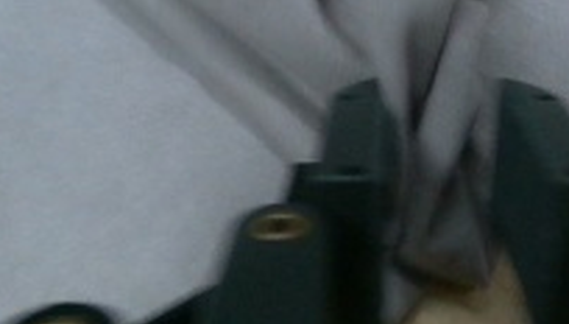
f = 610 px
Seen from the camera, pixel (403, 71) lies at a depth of 9.9 cm.
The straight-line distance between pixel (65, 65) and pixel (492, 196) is 8.5 cm.
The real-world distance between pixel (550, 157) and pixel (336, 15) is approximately 5.0 cm.
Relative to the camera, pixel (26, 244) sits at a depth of 10.8 cm.
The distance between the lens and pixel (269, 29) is 11.0 cm.
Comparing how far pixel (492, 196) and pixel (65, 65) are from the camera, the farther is pixel (65, 65).
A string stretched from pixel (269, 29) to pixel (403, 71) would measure 2.6 cm.
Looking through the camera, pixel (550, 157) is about 7.2 cm away.
